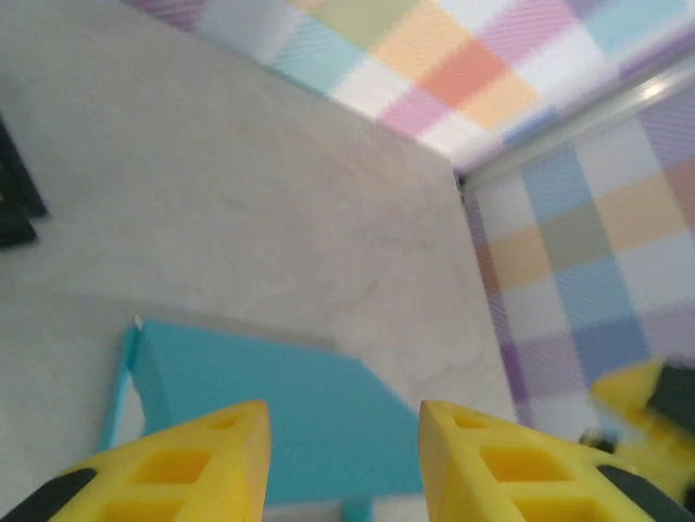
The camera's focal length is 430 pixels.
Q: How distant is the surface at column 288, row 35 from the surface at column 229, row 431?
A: 46.9 centimeters
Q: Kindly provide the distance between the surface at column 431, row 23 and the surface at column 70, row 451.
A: 50.4 centimeters
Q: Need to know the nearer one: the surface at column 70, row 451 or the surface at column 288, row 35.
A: The surface at column 70, row 451
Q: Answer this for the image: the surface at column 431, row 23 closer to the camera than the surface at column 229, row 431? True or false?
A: False
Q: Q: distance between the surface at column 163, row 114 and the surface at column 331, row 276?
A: 21.6 centimeters
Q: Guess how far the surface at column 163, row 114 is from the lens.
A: 37.2 centimeters
